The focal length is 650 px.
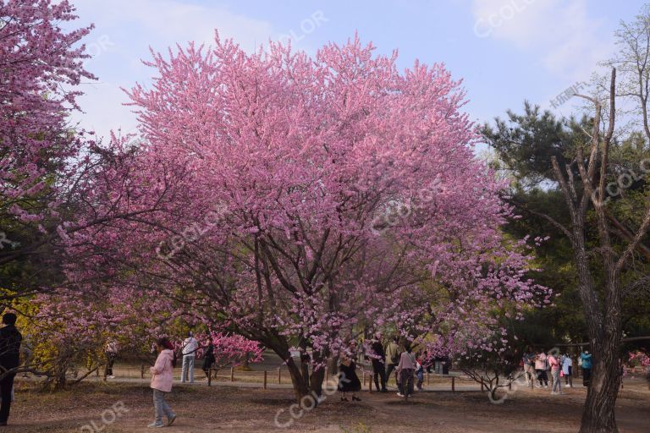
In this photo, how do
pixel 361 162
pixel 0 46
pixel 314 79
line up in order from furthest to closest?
pixel 314 79
pixel 361 162
pixel 0 46

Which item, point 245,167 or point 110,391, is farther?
point 110,391

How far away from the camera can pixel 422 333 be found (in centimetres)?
1555

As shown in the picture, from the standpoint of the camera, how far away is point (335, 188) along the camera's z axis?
13797 mm

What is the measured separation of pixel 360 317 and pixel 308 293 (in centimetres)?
133

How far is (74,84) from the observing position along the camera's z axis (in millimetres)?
8812

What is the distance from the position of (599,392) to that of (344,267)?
6.09 metres

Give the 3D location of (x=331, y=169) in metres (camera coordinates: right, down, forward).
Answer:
(0.13, -1.00, 13.85)

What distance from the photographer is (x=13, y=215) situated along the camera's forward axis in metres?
11.2

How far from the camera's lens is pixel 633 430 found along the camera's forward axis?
14656 mm

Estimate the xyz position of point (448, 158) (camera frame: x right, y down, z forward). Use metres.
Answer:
(2.85, -1.34, 15.12)

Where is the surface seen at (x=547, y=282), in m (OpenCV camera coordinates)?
(6.59, 1.95, 19.38)

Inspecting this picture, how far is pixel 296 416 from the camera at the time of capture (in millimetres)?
13859

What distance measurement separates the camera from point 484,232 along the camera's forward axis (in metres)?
15.2

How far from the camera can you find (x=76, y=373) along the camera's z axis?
16156mm

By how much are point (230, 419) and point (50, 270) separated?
576 centimetres

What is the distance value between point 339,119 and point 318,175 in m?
2.11

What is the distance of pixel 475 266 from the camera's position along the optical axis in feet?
49.5

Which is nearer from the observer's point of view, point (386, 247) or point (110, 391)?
point (386, 247)

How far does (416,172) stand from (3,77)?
333 inches

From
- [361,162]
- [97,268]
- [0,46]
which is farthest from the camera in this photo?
[361,162]

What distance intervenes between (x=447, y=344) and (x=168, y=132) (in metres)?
8.20

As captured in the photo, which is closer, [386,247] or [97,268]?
[97,268]
